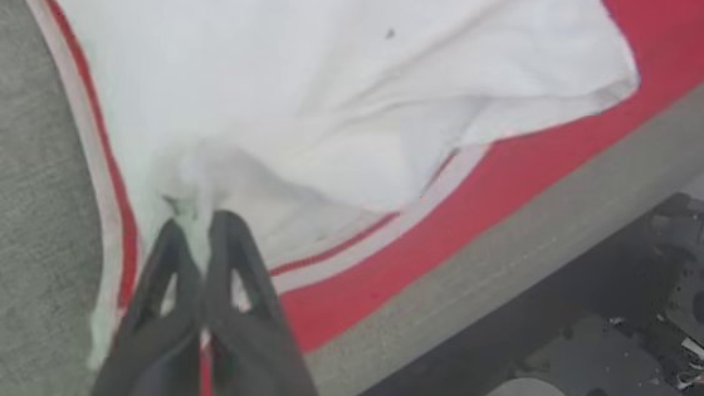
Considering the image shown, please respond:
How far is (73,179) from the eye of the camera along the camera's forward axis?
14.4cm

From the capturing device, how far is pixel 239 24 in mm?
143

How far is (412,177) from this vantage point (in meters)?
0.166

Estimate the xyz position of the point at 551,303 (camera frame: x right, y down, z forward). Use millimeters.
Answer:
(166, 89, 565)

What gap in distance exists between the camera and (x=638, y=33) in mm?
211

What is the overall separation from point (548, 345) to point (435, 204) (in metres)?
0.401

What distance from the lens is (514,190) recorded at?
0.201 meters

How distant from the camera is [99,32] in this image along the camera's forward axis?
134 mm

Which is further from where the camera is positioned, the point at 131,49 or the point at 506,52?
the point at 506,52

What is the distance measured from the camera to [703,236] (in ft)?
1.939

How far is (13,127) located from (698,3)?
0.710 ft

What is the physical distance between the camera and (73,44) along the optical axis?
0.136 m

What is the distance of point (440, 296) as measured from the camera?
0.209 meters

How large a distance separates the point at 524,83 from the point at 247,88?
78mm

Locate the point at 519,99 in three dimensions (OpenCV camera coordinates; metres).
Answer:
(0.046, -0.028, 0.182)

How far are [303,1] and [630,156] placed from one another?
147mm

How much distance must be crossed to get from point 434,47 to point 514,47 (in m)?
0.025

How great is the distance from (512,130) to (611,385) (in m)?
0.442

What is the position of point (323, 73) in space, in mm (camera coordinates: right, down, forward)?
(-7, -31, 152)
